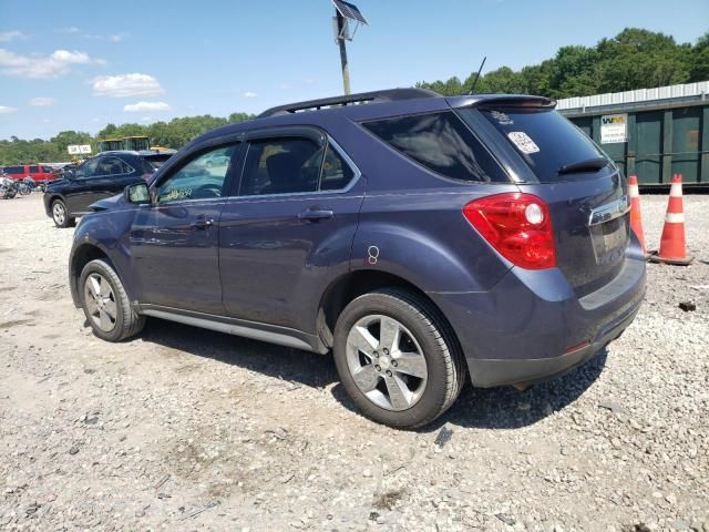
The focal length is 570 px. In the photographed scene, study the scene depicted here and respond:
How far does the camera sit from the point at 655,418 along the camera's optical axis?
314cm

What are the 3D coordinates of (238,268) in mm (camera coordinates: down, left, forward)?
(18, 771, 3766)

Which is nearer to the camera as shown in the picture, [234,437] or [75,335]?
[234,437]

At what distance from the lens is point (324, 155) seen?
3428mm

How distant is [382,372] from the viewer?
3191 millimetres

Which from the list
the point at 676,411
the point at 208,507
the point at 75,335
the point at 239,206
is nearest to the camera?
the point at 208,507

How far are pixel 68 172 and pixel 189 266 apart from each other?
12.9m

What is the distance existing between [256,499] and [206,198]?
216 centimetres

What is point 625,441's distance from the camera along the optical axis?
2.95 metres

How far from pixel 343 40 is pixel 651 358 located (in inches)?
360

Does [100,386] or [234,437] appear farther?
[100,386]

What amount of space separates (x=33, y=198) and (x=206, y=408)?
113 feet

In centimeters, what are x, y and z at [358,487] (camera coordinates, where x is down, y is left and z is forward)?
(107, -2, 275)

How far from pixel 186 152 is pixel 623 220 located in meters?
3.07

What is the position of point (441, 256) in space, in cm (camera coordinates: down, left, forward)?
(-5, -43, 281)

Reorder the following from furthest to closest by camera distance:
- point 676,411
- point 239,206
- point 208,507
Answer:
point 239,206 → point 676,411 → point 208,507

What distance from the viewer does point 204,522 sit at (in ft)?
8.39

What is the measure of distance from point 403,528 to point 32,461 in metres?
2.13

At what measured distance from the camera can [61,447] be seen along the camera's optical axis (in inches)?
130

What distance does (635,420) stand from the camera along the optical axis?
3137 millimetres

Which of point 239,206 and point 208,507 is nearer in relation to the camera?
point 208,507

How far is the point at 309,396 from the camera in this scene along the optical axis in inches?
148

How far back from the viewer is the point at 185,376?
4.25 metres
